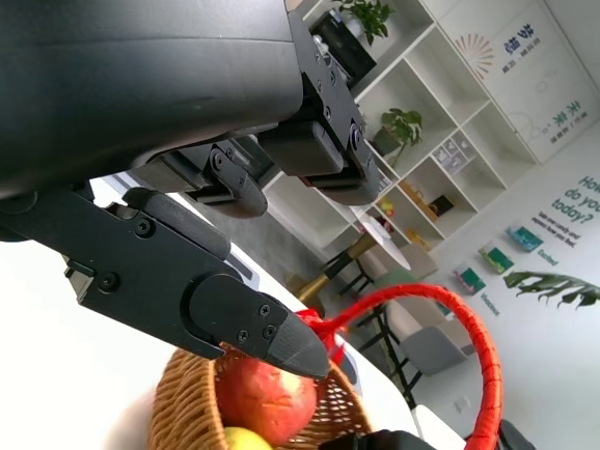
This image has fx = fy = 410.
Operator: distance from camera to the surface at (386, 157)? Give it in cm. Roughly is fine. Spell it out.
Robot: three hundred ninety-five centimetres
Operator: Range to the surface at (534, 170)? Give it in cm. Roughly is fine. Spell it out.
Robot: three hundred seventy-one centimetres
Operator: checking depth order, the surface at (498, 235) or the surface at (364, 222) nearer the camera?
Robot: the surface at (364, 222)
